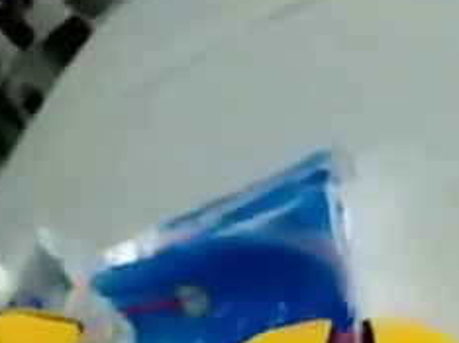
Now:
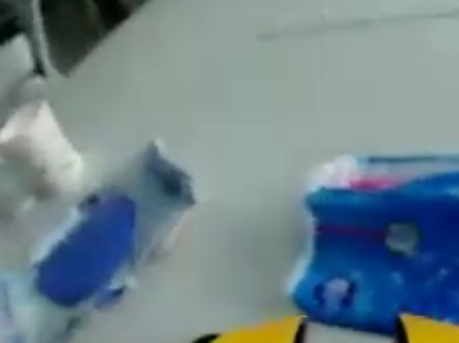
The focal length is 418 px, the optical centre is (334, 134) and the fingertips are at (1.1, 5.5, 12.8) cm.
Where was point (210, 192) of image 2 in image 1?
[88, 274]
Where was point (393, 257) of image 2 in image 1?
[193, 320]
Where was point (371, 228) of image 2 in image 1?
[166, 296]
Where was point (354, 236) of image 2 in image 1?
[156, 308]
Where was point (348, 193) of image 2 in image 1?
[133, 267]
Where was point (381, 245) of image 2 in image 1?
[181, 311]
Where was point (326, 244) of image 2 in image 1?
[144, 316]
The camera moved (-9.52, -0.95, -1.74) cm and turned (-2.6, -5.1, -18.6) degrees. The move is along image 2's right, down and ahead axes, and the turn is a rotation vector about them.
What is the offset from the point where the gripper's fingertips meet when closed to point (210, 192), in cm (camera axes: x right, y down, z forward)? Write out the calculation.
Same point in image 1: (88, 274)
Lens distortion: too large to triangulate
Depth by eye ≈ 28.7 cm
Right of the camera ≈ -8.9 cm
Down from the camera ≈ 4.1 cm
From the fingertips = (right, down, depth) − fingertips = (-8.9, 4.1, 28.7) − (1.1, 5.5, 12.8) = (-10.0, -1.4, 15.9) cm
Between the fingers? no
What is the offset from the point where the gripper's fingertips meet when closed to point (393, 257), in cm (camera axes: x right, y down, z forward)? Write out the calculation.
Same point in image 1: (193, 320)
Lens distortion: too large to triangulate
Depth by eye ≈ 19.5 cm
Right of the camera ≈ 2.8 cm
Down from the camera ≈ 6.0 cm
From the fingertips = (right, down, depth) − fingertips = (2.8, 6.0, 19.5) − (1.1, 5.5, 12.8) = (1.7, 0.5, 6.7) cm
Between the fingers? no
